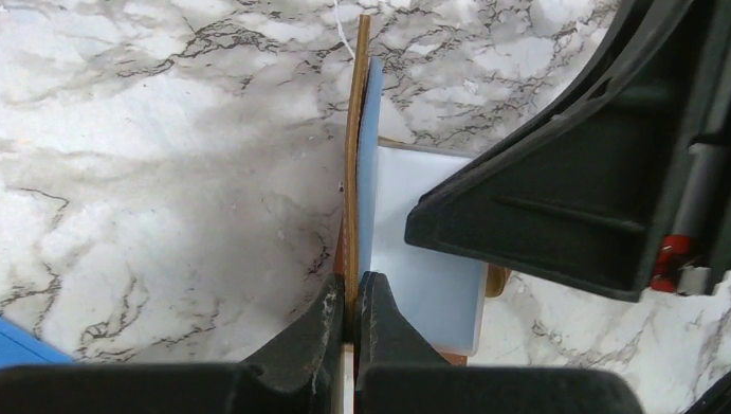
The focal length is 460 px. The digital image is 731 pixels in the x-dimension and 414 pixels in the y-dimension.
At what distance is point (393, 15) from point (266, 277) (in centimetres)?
15.0

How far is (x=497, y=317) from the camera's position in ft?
0.853

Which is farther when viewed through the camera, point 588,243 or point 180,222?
point 180,222

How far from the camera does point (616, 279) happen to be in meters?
0.147

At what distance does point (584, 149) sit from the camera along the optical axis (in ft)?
0.478

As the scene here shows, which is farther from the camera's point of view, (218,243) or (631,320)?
(631,320)

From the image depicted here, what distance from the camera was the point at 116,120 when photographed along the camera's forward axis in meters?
0.175

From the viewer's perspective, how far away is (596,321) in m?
0.304

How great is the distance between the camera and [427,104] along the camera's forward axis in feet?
0.817

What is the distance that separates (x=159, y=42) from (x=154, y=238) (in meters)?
0.077

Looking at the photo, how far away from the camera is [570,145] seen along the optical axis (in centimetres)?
14.7

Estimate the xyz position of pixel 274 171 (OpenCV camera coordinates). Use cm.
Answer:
(-3.9, -1.6, 20.3)

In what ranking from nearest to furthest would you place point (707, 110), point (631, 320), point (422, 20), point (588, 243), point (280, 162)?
point (707, 110) → point (588, 243) → point (280, 162) → point (422, 20) → point (631, 320)

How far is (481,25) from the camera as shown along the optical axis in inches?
10.83

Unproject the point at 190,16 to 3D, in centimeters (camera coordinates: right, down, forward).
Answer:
(-7.1, -7.8, 19.2)

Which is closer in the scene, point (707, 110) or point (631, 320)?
point (707, 110)

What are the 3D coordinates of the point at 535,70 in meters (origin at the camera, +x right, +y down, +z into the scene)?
(0.111, -0.088, 0.296)

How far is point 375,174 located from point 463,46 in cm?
13.8

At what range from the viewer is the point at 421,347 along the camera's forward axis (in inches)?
3.33

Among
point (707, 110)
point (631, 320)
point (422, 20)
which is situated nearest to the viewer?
point (707, 110)

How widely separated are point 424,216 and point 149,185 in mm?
105

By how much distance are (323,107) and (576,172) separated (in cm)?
11.8
